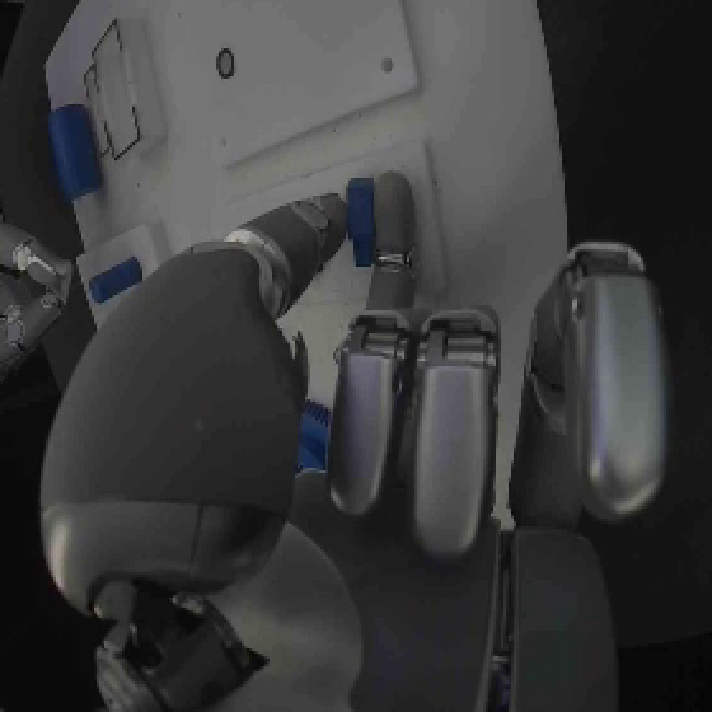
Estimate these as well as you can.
Out of pixel 67,204 and pixel 120,13, which one is the farther away?
Options: pixel 120,13 | pixel 67,204
Answer: pixel 67,204
Is pixel 184,164 located more distant from the camera compared to pixel 418,225?
Options: No | Yes
Answer: Yes
Along the viewing direction, how far away is pixel 451,184?
Options: 268 millimeters | 127 millimeters | 562 millimeters
Answer: 127 millimeters
What's the distance from my viewpoint to pixel 616,191?
Options: 202 millimeters | 108 millimeters | 380 millimeters | 57 millimeters
Answer: 108 millimeters
Work out how far pixel 380,199 is from the camera's viewpoint.
Options: 119 millimeters | 57 millimeters
Answer: 119 millimeters
